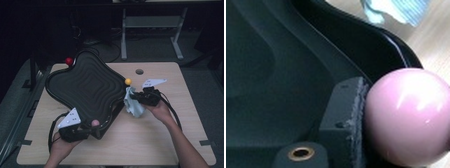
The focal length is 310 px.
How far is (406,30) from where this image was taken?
0.340m

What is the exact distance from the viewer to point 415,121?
0.081 meters

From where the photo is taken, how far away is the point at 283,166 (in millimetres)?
65

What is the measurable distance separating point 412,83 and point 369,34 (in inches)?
3.27

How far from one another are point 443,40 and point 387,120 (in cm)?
26.8

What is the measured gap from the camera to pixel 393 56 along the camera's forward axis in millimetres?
148

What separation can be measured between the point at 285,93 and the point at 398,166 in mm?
77

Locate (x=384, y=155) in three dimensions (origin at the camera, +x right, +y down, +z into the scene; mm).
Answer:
(14, 21, 90)

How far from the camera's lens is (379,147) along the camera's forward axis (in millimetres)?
88

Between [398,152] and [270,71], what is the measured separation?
0.101 metres

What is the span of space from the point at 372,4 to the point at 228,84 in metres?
0.156

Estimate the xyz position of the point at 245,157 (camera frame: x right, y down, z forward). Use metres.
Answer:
(-0.031, 0.025, 0.111)

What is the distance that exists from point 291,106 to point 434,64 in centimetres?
19.5

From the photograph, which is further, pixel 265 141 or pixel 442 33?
pixel 442 33

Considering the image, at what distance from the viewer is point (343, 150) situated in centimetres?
7.2

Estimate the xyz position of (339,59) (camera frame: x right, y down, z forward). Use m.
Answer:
(0.001, -0.014, 0.180)

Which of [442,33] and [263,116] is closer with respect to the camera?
[263,116]

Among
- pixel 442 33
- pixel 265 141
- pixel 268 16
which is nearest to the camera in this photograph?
pixel 265 141

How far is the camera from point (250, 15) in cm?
20.3

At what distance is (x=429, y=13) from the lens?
1.188ft

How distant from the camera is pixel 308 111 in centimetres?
14.5

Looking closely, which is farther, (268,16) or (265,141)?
(268,16)

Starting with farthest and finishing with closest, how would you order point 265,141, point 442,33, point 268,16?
point 442,33 → point 268,16 → point 265,141
